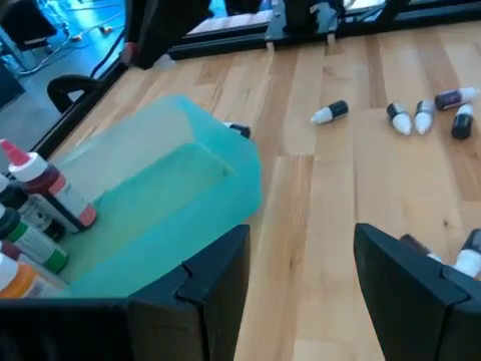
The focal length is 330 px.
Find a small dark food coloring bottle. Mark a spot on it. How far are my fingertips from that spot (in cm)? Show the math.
Where the fingertips would meet: at (304, 240), depth ≈ 11.0 cm
Small dark food coloring bottle: at (59, 200), depth ≈ 32.5 cm
Ahead = object depth - fingertip depth = 32.5 - 11.0 = 21.5 cm
Right of the fingertips ≈ -22.7 cm
Down from the fingertips ≈ -0.3 cm
Total distance = √(ahead² + right² + down²) = √(21.5² + (-22.7)² + (-0.3)²) = 31.3 cm
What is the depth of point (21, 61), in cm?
311.2
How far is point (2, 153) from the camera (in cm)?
220.8
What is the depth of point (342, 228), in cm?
29.8
